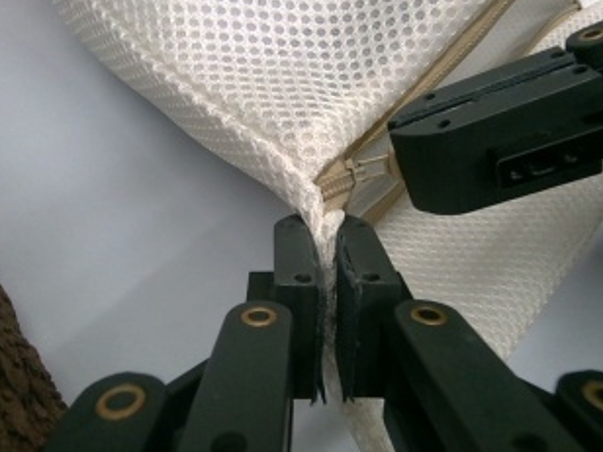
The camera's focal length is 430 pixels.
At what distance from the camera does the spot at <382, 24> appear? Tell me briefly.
Approximately 10.5 cm.

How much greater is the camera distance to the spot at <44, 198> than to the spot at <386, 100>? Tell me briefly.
My estimate is 4.4 cm.

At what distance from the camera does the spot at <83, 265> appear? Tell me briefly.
13.8 cm or so.

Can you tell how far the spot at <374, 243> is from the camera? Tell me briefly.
It's roughly 8.4 cm from the lens.

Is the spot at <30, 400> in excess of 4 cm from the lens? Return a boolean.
True

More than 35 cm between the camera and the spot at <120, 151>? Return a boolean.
False

